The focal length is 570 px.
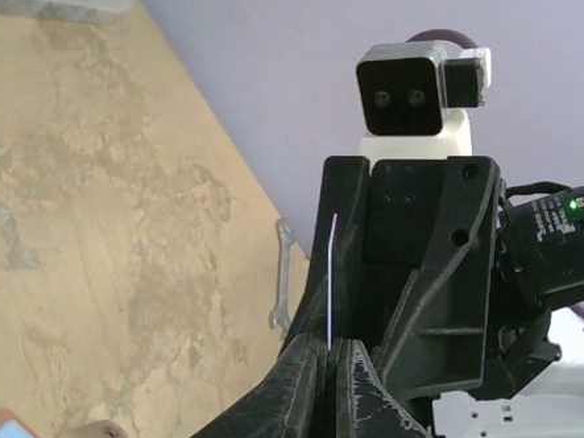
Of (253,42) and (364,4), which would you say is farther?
(253,42)

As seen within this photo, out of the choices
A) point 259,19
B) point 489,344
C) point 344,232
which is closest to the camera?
point 344,232

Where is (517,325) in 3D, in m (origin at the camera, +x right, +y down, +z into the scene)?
(0.136, 0.064, 0.324)

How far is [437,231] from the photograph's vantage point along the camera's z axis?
0.754ft

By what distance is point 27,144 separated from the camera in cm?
47.9

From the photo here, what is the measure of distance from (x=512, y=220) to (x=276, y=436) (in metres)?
0.262

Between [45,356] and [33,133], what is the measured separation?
0.185 m

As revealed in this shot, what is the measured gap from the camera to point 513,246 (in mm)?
306

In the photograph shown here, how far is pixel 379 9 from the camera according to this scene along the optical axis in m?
0.660

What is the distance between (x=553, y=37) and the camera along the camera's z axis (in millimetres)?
606

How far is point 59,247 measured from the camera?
18.16 inches

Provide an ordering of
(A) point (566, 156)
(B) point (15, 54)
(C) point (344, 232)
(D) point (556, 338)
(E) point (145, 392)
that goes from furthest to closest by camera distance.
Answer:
(A) point (566, 156) > (B) point (15, 54) > (E) point (145, 392) > (D) point (556, 338) > (C) point (344, 232)

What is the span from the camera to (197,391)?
506mm

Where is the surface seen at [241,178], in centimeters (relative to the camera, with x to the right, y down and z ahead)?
(-5.9, -4.8, 71.9)

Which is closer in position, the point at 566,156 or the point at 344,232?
the point at 344,232

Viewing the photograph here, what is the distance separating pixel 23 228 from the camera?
44.2 cm

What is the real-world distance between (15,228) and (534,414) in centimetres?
42.9

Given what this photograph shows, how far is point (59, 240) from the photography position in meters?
0.464

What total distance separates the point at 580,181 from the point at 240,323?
433mm

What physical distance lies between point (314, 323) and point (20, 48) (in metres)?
0.430

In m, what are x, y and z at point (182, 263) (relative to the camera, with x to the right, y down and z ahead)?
(-0.104, 0.044, 0.565)

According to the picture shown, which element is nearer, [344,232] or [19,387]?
[344,232]

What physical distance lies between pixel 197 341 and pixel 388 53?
0.347m
